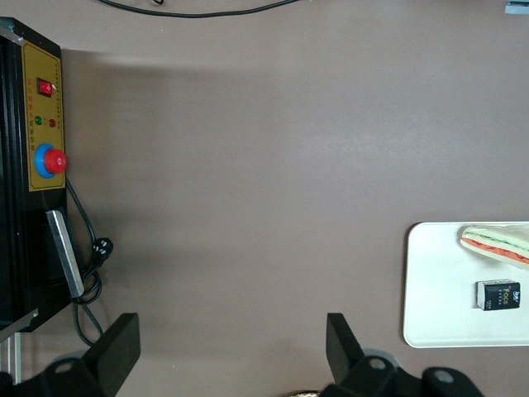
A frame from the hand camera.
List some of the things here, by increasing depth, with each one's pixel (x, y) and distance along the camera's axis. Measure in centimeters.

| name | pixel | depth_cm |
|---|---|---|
| black control box | [34, 288] | 46.6 |
| sandwich | [509, 244] | 51.7 |
| small black box | [499, 294] | 59.0 |
| white tray | [440, 310] | 62.3 |

